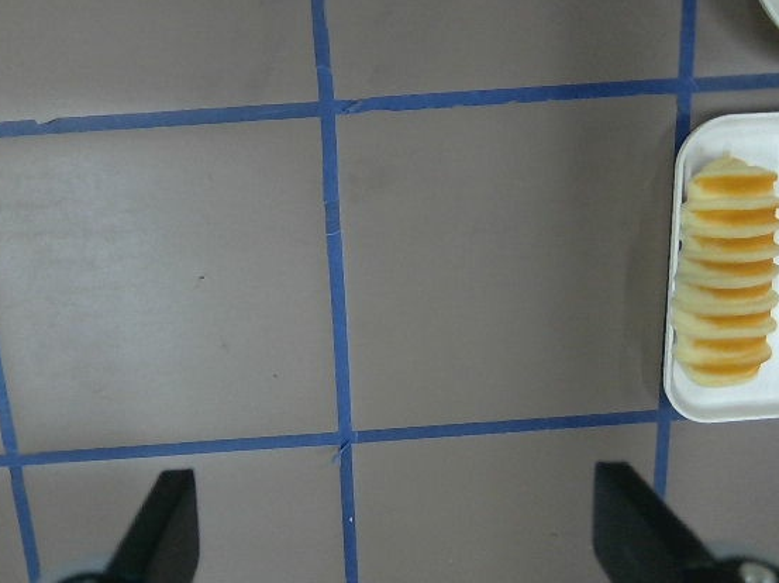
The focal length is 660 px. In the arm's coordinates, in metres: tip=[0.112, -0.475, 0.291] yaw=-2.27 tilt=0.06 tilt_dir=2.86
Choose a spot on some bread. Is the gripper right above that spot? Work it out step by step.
Bread: pixel (723, 302)
Going straight down, the gripper lands at: (350, 258)
Error right in the image: about 0.238 m
Error up in the image: about -0.027 m
Image right, in the arm's axes = (cos(yaw), sin(yaw)) = (cos(-2.27), sin(-2.27)) = (-0.644, -0.765)
Image up, in the arm's axes = (-sin(yaw), cos(yaw)) = (0.765, -0.644)
Move = error right * image right + error up * image up = 0.238 * (-0.644, -0.765) + (-0.027) * (0.765, -0.644) = (-0.174, -0.165) m
New position = tip + move = (0.112, -0.475) + (-0.174, -0.165) = (-0.062, -0.640) m
Distance to move = sqrt((-0.174)^2 + (-0.165)^2) = 0.240 m
Lined up (within 0.02 m)? 0.240 >= 0.02, so no
